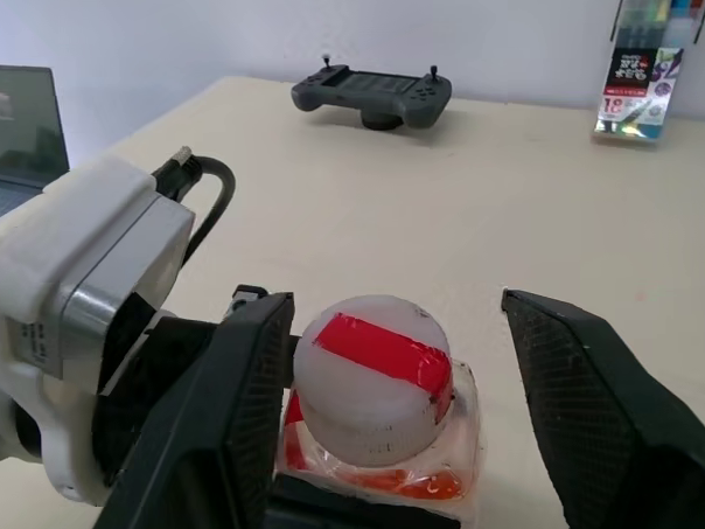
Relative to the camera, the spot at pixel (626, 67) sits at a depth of 19.3 inches.
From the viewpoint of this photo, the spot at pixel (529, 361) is 3.5 inches away.
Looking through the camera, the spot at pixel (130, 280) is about 4.0 inches away.
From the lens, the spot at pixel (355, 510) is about 4.6 inches away.
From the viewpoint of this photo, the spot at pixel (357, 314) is 4.1 inches away.
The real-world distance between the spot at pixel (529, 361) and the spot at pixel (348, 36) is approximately 28.4 inches.
